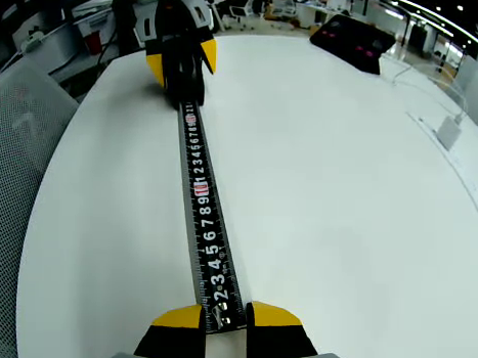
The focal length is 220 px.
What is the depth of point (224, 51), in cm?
40.2
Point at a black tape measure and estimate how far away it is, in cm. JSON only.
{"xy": [214, 272], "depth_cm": 12.7}
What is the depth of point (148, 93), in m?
0.297
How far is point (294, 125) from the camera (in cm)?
22.5
